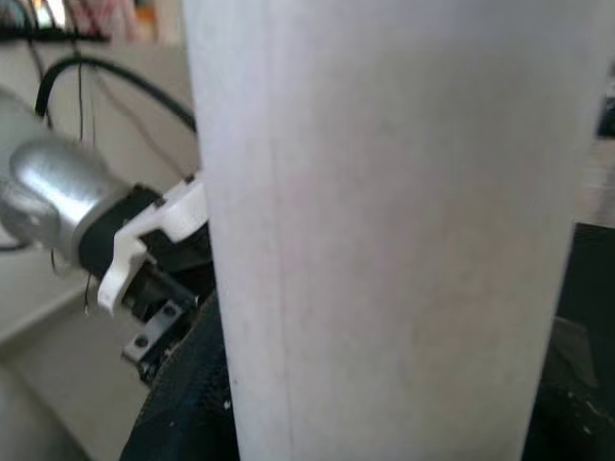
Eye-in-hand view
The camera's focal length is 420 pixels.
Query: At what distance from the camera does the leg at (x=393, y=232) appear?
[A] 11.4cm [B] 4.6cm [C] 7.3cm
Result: B
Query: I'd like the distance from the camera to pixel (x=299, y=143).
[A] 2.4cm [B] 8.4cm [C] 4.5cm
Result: C
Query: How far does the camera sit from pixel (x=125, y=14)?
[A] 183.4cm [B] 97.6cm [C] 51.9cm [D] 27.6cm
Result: B
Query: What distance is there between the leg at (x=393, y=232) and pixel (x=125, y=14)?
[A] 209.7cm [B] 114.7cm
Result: B
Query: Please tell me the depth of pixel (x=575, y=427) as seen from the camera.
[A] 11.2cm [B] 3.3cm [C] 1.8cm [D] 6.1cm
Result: D
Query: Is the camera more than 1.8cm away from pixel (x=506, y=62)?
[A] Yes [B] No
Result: A
